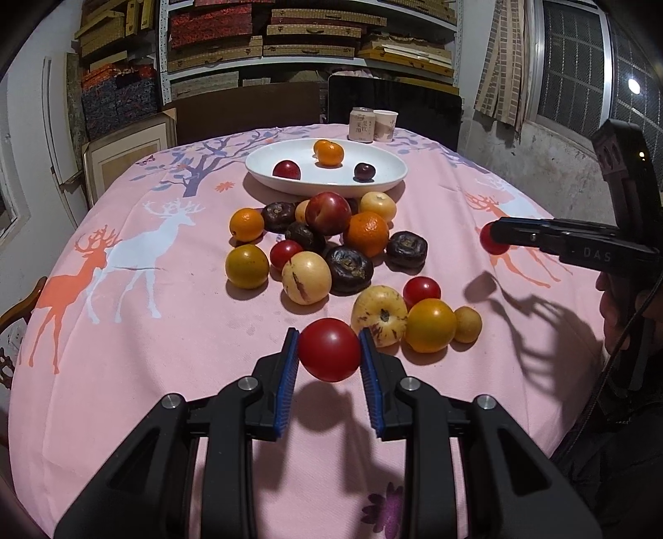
If the only one of the small red tomato at pixel x=327, y=347 and the cherry tomato at pixel x=284, y=249 left unmoved is the one nearest the lens, is the small red tomato at pixel x=327, y=347 left unmoved? -> yes
Sweeping your gaze up the frame from its lower edge, which would you notice first, the cherry tomato at pixel x=284, y=249 or the small red tomato at pixel x=327, y=347? -> the small red tomato
If the camera were focused on the small red tomato at pixel x=327, y=347, would switching to the cherry tomato at pixel x=284, y=249 mean focusing farther away? -> yes
